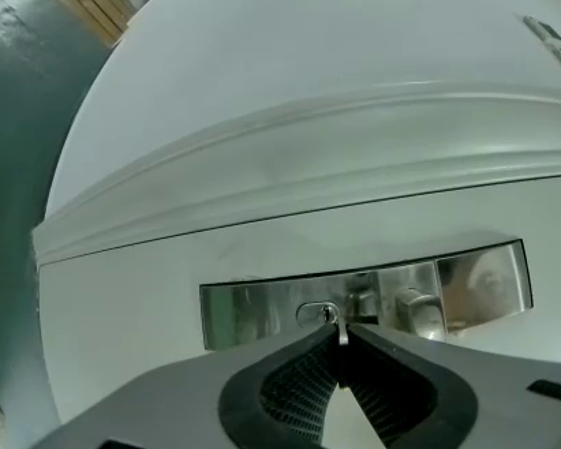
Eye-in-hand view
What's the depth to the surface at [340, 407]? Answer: 0.146 m
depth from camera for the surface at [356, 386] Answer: 0.086 m
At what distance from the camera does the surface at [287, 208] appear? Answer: 0.201 m
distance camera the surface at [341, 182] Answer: 0.183 m
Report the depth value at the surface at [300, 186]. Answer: 0.196 m
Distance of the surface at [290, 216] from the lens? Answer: 0.199 m
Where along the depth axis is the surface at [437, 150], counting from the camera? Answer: 0.150 m
